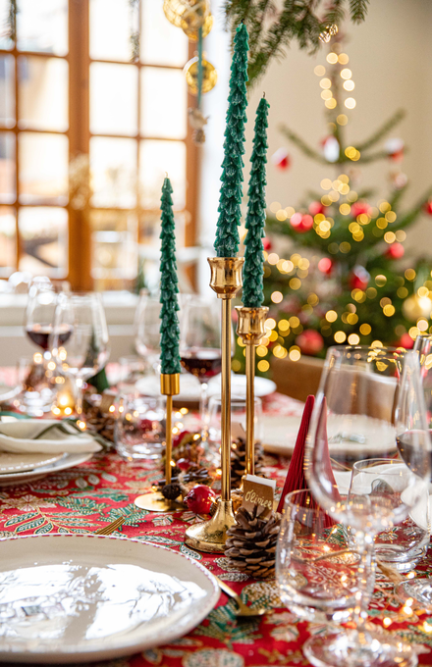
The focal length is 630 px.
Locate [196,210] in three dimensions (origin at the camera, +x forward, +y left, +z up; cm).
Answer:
(386, 12, 75)

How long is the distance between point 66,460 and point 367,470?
45cm

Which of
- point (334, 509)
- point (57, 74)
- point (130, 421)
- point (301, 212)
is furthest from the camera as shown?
point (57, 74)

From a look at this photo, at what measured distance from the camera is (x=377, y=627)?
467 millimetres

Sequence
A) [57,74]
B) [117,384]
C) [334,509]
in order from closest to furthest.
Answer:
[334,509] < [117,384] < [57,74]

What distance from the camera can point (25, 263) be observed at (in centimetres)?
354

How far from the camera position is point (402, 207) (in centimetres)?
380

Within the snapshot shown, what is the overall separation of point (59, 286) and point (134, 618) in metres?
1.16

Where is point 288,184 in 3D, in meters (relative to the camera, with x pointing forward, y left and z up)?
(3.55, -0.40, 0.83)

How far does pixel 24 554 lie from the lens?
1.84 ft

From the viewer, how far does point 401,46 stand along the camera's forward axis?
3.74 metres

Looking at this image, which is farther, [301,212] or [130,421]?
[301,212]

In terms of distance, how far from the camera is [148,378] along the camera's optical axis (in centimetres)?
139

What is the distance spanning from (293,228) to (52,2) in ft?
6.21

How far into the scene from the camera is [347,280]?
2.96 meters

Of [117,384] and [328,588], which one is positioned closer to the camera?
[328,588]

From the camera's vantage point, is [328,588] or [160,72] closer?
[328,588]

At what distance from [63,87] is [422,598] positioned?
3543mm

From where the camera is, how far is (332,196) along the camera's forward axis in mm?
3062

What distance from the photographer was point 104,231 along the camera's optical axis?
361cm

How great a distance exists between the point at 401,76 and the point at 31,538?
3827mm

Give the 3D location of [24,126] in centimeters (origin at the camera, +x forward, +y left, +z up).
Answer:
(348, 105, 114)

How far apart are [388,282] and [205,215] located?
1319 millimetres
